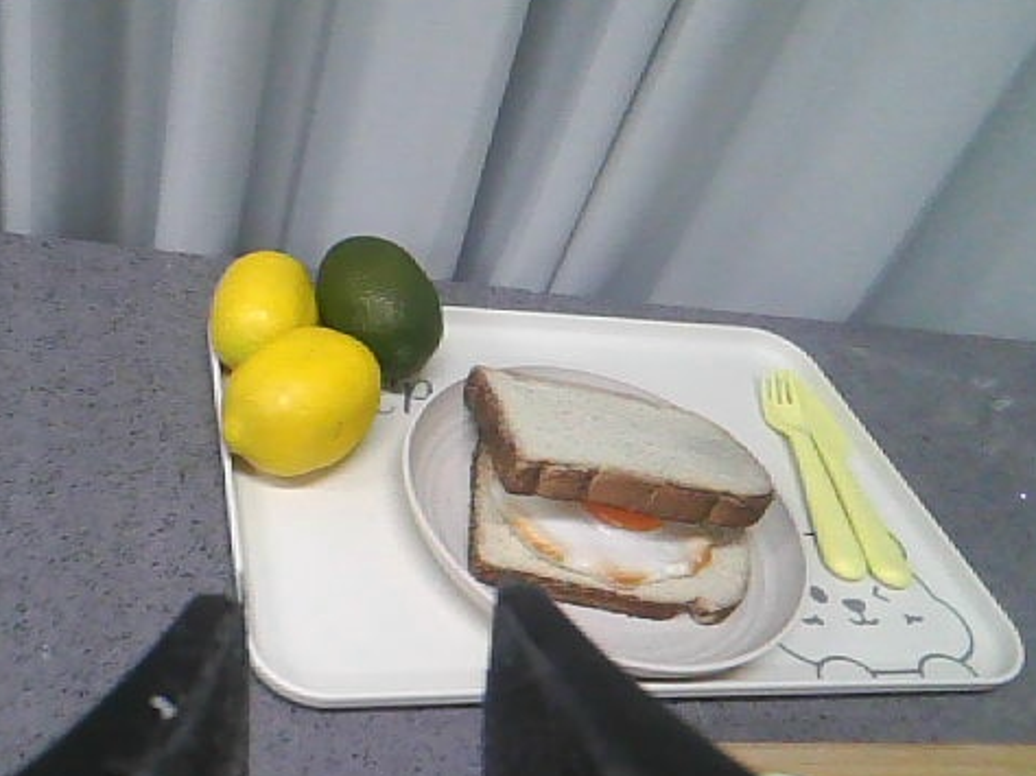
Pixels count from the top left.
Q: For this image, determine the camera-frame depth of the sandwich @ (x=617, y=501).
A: 47.3 centimetres
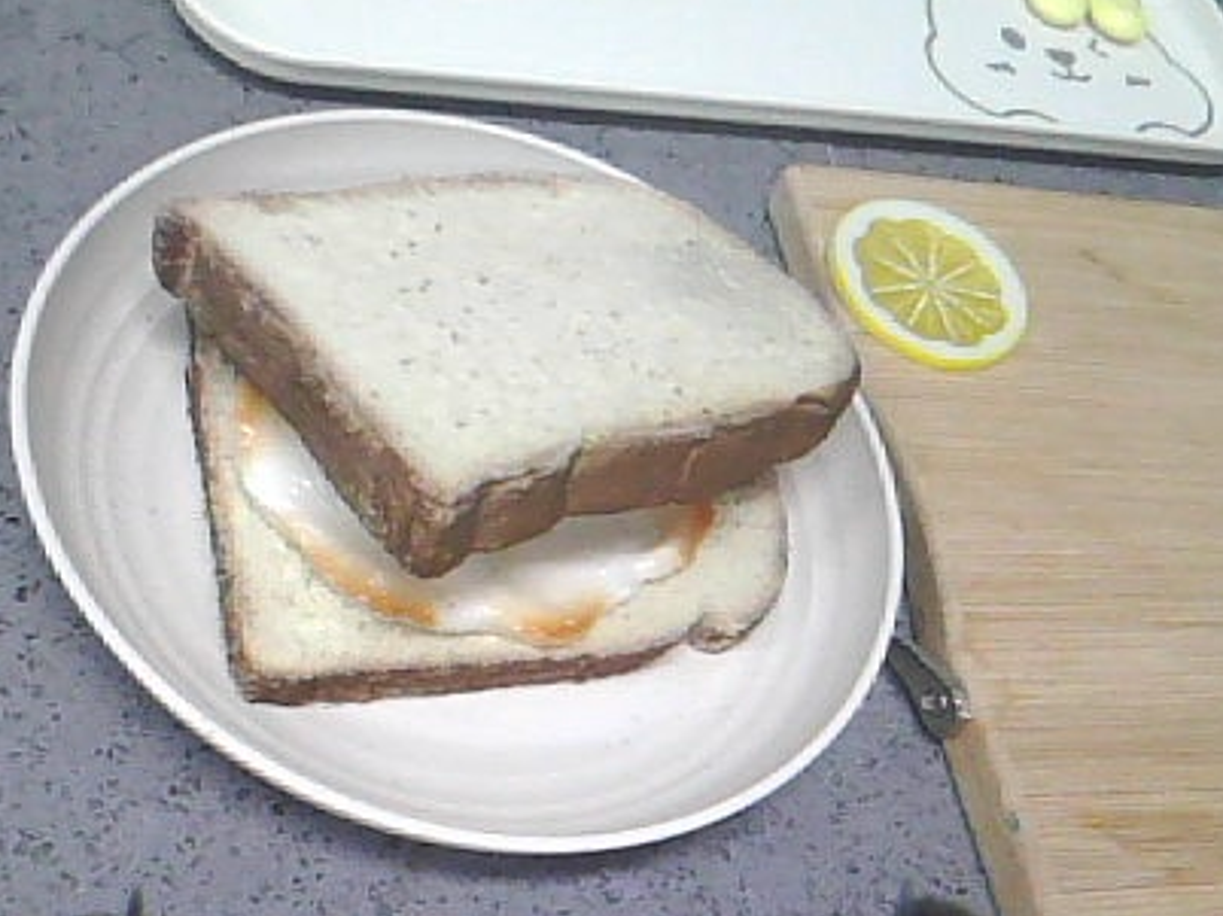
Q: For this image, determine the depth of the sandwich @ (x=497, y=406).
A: 28.5 centimetres
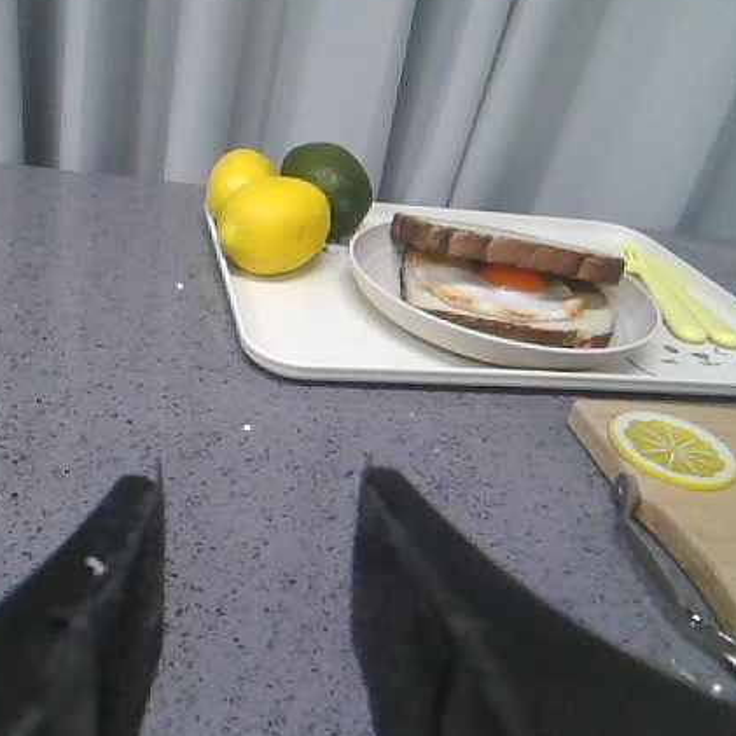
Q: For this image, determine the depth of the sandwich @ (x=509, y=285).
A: 53.3 centimetres
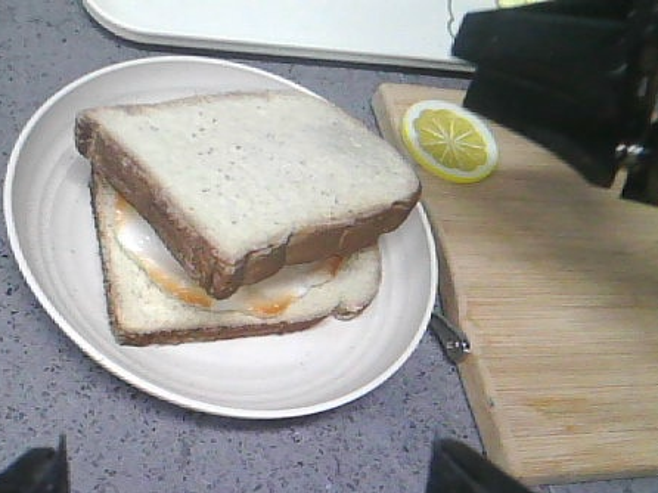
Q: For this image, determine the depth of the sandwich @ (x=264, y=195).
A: 29.2 centimetres
